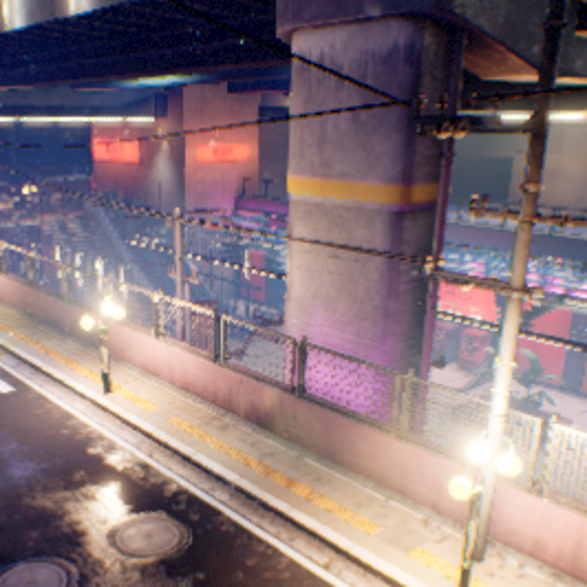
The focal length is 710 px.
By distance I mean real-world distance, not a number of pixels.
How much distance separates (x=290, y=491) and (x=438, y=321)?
93.4ft

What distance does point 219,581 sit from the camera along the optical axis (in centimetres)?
1003

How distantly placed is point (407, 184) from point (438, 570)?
6935mm

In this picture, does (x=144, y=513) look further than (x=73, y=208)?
No

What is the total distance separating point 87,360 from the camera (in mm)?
18994

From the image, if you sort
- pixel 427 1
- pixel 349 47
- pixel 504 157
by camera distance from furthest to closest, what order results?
pixel 504 157
pixel 349 47
pixel 427 1

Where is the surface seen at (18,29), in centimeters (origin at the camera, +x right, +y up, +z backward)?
(-998, 928, -2565)

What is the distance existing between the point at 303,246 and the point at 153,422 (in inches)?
200

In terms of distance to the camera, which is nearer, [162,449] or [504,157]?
[162,449]

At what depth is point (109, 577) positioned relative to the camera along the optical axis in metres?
9.94

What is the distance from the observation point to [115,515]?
38.2 feet

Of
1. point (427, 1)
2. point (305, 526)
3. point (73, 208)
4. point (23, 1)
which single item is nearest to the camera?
point (305, 526)

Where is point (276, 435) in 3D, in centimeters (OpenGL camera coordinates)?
(-41, -304, -1461)

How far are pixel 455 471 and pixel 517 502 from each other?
109 cm

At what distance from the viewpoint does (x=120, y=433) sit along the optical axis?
14908 millimetres

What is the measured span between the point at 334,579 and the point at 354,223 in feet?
23.3

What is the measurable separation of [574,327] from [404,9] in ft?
81.7

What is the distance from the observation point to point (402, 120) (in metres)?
13.5

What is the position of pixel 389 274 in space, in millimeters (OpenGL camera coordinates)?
(1770, 269, -14210)

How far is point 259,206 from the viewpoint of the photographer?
49046 millimetres

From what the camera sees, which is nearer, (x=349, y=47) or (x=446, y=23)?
(x=446, y=23)

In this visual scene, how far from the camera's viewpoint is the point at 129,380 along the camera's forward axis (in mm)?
17592

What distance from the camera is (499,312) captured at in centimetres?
3553
